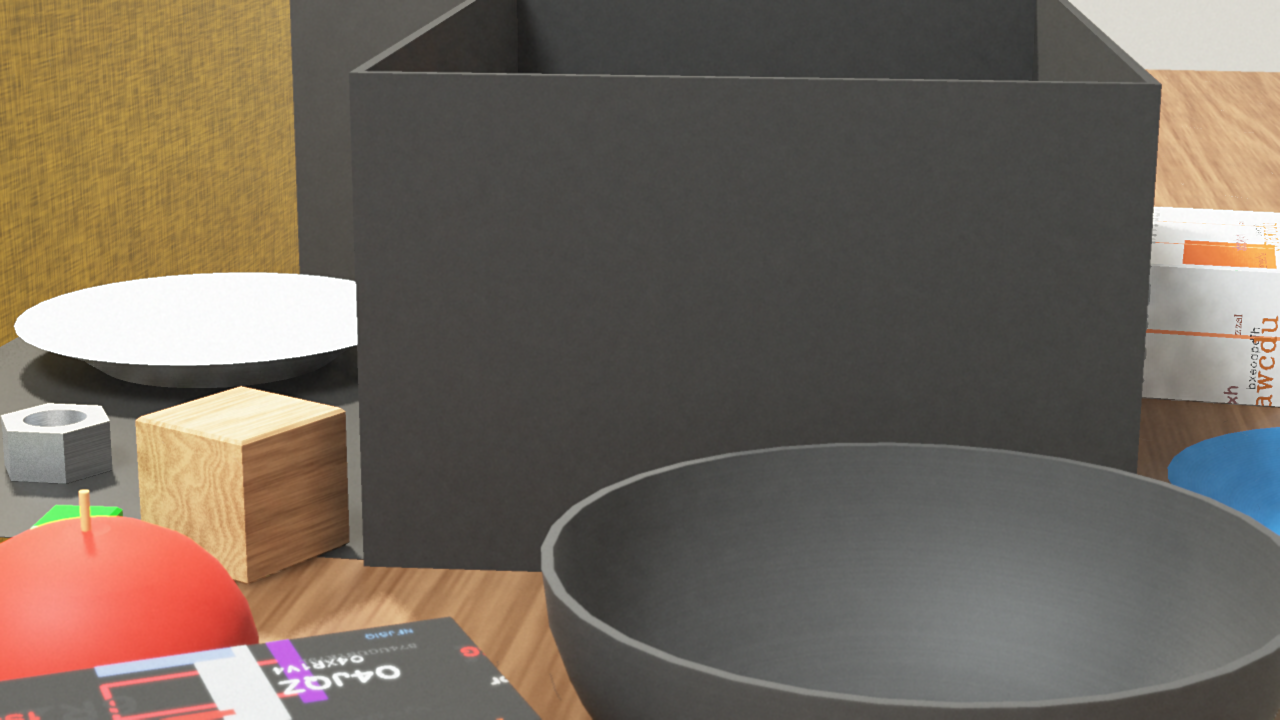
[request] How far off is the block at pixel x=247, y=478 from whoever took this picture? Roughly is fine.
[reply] 0.73 m.
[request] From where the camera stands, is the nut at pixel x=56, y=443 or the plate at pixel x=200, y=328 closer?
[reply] The nut.
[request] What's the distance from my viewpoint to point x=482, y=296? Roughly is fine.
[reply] 0.73 m.
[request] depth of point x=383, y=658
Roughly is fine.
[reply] 0.49 m.
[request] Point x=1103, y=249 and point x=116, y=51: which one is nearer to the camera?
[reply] Point x=1103, y=249.
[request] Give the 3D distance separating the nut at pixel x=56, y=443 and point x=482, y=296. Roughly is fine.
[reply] 0.21 m.
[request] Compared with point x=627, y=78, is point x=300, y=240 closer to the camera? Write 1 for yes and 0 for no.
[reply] 0
